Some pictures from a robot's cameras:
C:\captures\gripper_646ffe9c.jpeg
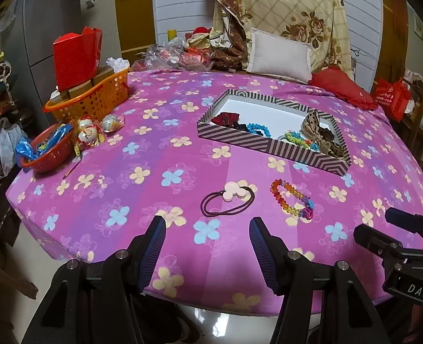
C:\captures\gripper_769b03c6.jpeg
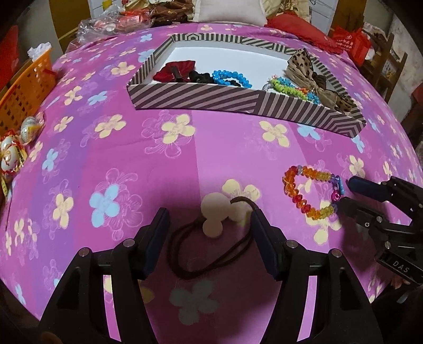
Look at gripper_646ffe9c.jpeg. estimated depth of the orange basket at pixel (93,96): 385 mm
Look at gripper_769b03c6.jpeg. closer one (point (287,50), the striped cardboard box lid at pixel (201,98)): The striped cardboard box lid at pixel (201,98)
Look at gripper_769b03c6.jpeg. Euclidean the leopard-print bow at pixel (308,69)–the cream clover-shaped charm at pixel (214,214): 274 mm
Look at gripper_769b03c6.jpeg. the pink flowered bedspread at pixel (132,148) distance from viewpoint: 153 mm
